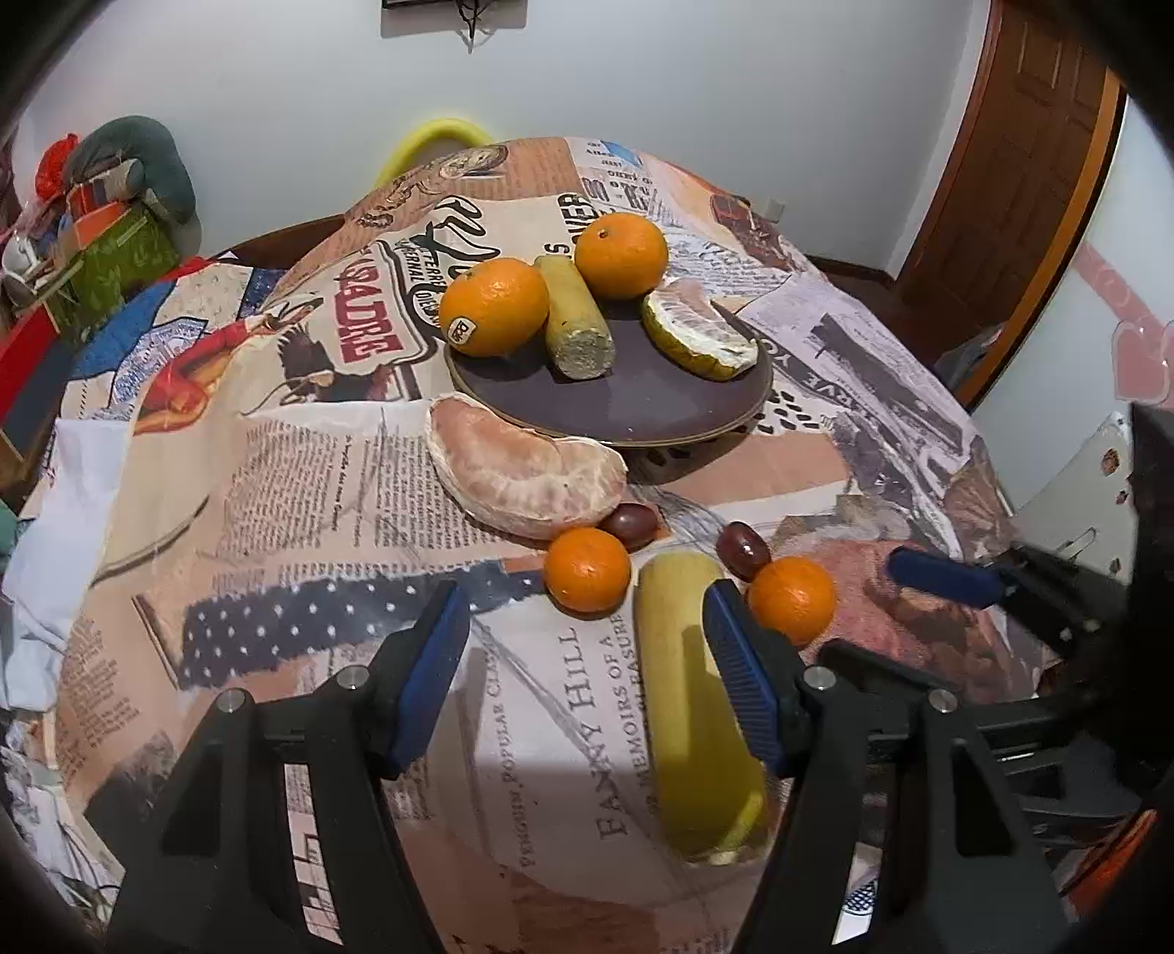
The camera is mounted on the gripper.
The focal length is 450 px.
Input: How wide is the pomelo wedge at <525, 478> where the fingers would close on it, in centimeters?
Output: 4.4 centimeters
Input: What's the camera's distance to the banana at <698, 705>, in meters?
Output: 0.126 meters
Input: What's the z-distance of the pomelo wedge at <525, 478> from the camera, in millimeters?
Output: 181 millimeters
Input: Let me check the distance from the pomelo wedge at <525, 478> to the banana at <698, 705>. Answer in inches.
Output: 4.3 inches
